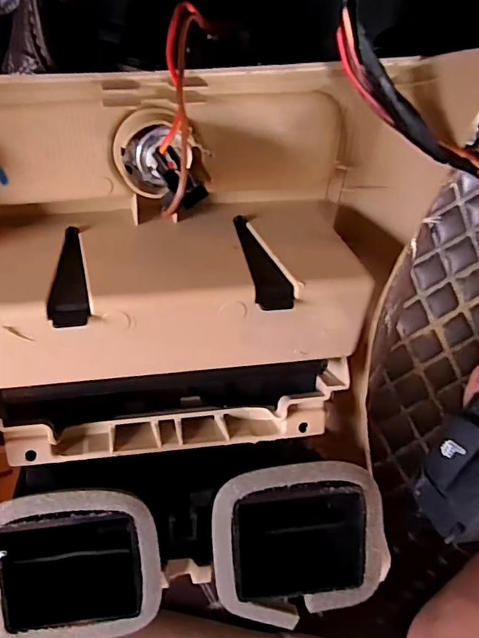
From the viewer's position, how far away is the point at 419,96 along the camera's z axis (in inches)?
8.45

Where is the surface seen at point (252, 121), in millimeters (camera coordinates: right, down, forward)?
(2, -79, 211)

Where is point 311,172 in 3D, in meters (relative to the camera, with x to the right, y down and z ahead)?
(0.029, -0.065, 0.238)

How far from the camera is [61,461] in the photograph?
0.774 ft

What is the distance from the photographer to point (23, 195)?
7.97 inches

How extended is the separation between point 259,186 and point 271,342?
0.078 metres

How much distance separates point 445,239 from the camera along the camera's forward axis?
553 millimetres

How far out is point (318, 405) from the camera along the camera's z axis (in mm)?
268

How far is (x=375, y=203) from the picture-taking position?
0.846 feet

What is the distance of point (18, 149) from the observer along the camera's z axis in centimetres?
19.2

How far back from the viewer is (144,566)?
0.208 metres

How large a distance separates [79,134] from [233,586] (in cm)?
20.1

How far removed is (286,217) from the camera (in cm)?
24.4

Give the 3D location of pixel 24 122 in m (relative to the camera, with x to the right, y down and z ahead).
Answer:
(-0.084, -0.075, 0.187)
